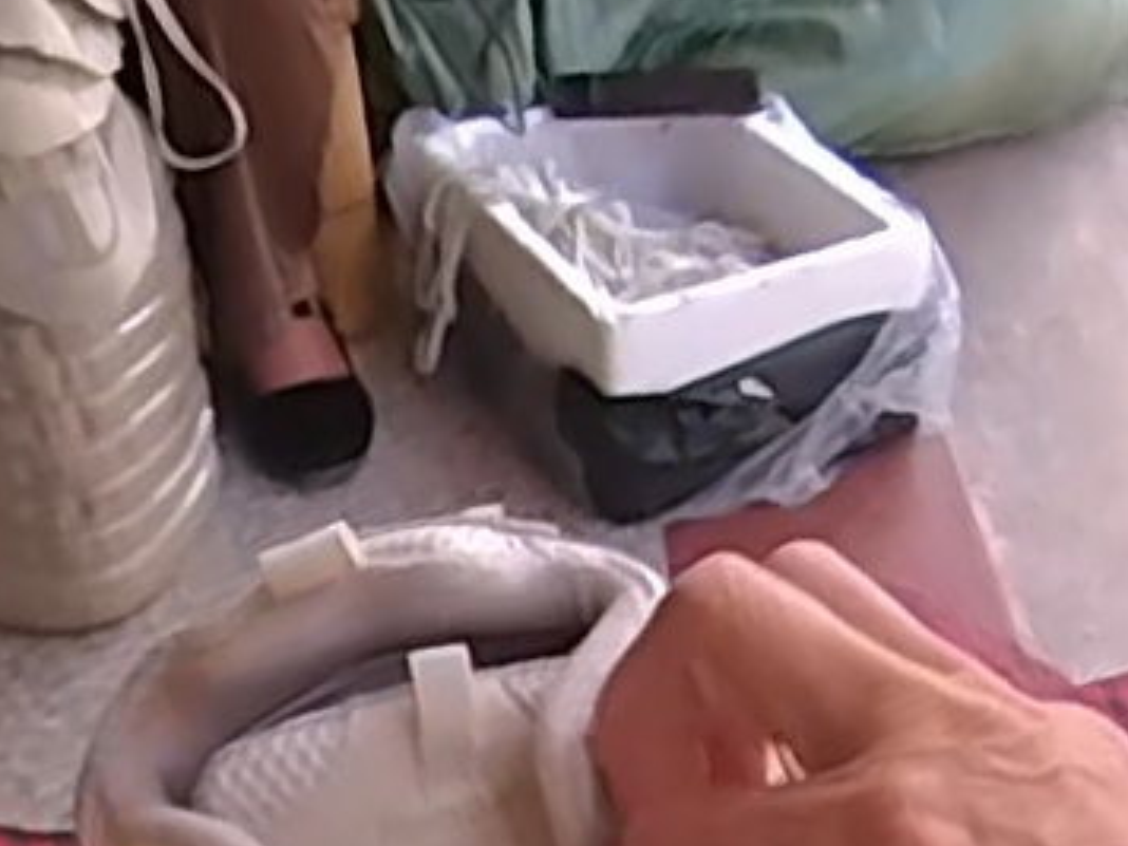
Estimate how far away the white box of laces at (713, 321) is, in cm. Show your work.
Opposite edges: (464, 258), (934, 246)
Real span: about 34.4 cm
Apparent span = sqrt((934 - 464)^2 + (258 - 246)^2) = 470 px
Focal length: about 1930 px
Depth = focal length * real span / apparent span = 1930 * 34.4 / 470 = 141.3 cm
